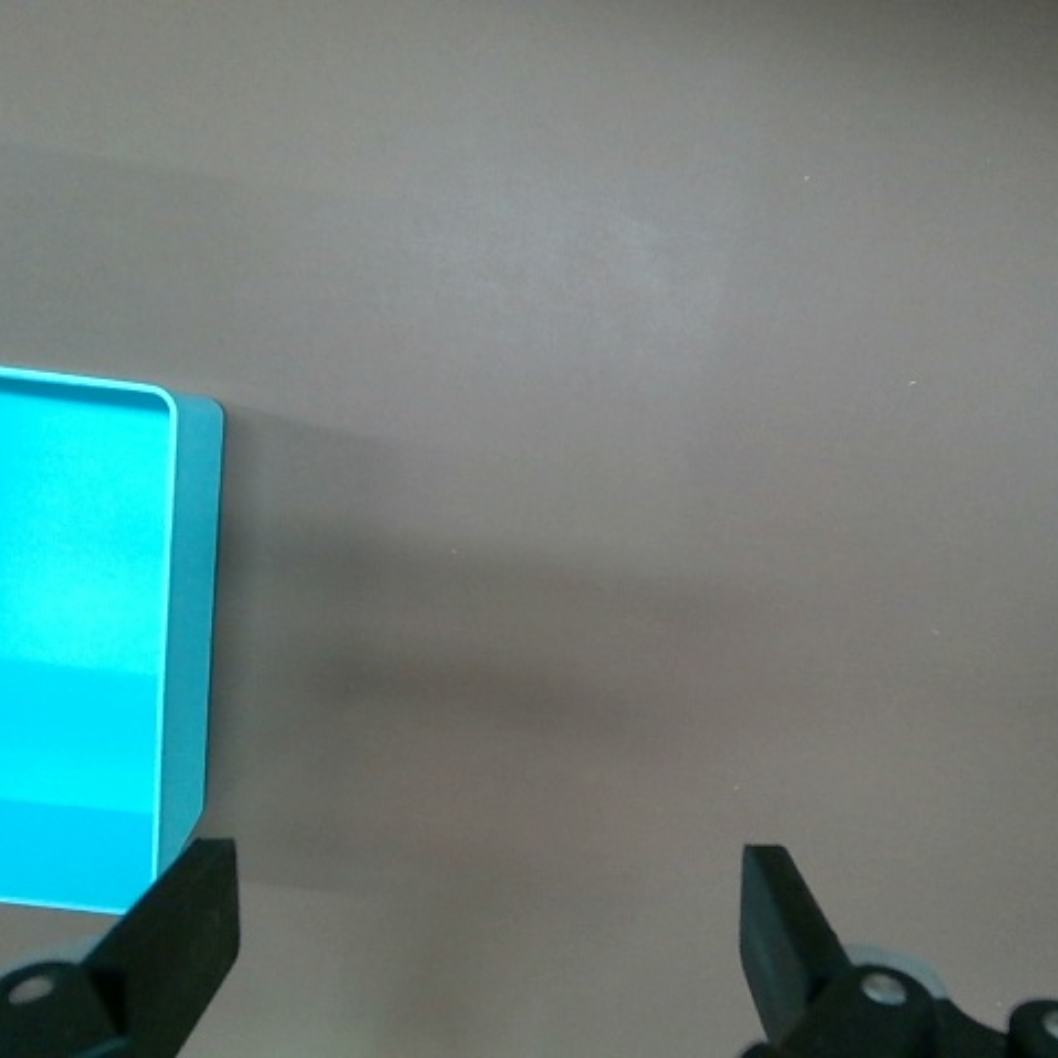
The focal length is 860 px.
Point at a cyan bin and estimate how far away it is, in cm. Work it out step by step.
Position in the image: (27, 512)
Endpoints: (2, 899), (30, 371)
Span in pixels = sqrt((30 - 2)**2 + (899 - 371)**2) = 529 px
Actual span ~ 33.4 cm
Distance from the camera = focal length * actual span / span in pixels = 860 * 33.4 / 529 = 54.3 cm
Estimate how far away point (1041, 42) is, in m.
0.543
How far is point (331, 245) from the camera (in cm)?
55.5
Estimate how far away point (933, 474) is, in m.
0.588
